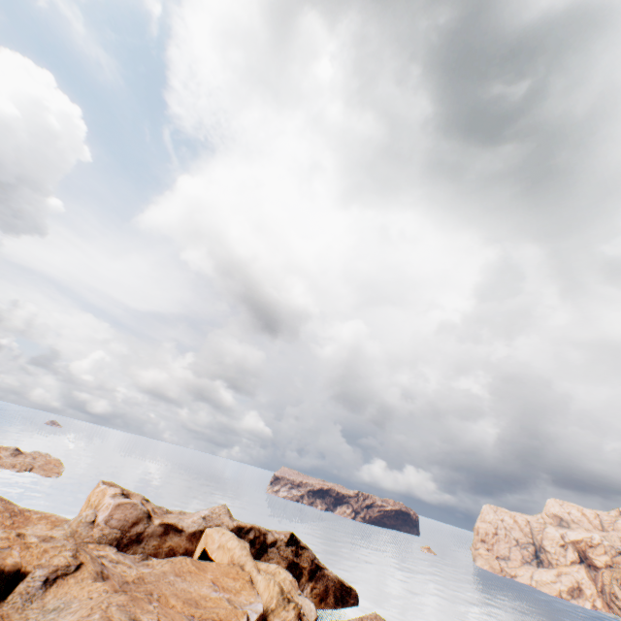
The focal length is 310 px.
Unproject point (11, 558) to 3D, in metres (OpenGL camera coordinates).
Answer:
(-21.77, -18.03, -22.58)

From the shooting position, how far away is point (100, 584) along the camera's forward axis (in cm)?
2297

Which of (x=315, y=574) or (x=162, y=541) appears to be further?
(x=315, y=574)

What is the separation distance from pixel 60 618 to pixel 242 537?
3927 cm

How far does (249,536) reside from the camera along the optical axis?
5431 centimetres

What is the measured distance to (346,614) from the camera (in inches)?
2215

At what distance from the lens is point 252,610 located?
96.9ft

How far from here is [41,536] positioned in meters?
27.5

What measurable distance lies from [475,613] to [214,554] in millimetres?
76152

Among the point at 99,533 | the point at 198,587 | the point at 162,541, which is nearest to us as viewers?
the point at 198,587

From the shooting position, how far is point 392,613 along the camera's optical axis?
205ft

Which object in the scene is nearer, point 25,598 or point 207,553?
point 25,598

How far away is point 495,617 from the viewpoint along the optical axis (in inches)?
3098

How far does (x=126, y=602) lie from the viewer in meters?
19.8

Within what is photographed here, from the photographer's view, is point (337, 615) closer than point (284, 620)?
No

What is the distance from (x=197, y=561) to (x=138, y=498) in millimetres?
32154

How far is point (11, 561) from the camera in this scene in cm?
2231

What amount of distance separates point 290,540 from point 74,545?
142 feet

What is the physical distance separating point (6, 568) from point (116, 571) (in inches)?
414

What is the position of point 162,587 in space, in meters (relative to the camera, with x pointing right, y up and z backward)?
(-14.15, -26.49, -29.69)

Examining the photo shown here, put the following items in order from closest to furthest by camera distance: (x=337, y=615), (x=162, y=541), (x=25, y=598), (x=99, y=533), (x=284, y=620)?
(x=25, y=598) → (x=284, y=620) → (x=99, y=533) → (x=162, y=541) → (x=337, y=615)

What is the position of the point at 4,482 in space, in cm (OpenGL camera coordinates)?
(-7253, -4080, -7356)

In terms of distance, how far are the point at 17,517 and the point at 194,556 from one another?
77.6 ft
